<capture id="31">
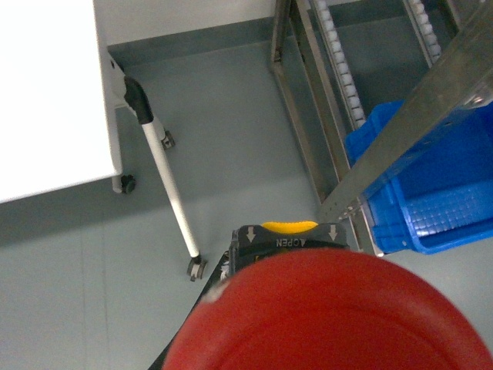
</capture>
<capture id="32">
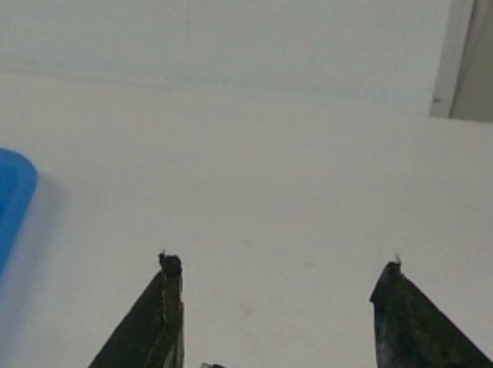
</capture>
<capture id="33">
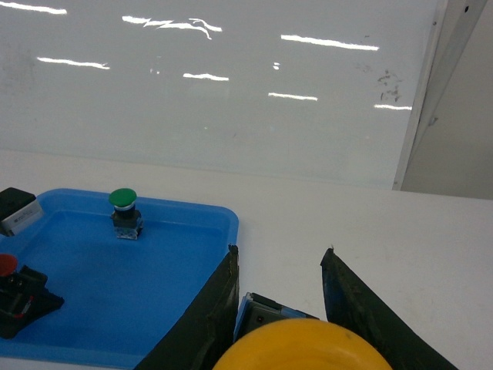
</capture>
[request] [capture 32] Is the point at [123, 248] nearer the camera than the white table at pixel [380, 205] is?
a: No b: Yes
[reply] b
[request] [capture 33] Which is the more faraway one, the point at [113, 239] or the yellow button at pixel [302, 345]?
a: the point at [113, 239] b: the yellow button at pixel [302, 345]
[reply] a
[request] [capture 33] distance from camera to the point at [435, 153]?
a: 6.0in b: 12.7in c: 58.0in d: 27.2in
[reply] d
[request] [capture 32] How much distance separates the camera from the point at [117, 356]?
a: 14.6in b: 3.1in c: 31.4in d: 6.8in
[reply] b
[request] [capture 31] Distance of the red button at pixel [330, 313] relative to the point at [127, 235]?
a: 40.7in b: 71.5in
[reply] a
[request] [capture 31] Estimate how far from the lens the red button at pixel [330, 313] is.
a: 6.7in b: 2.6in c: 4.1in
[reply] b
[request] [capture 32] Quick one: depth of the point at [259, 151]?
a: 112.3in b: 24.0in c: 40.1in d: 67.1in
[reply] b
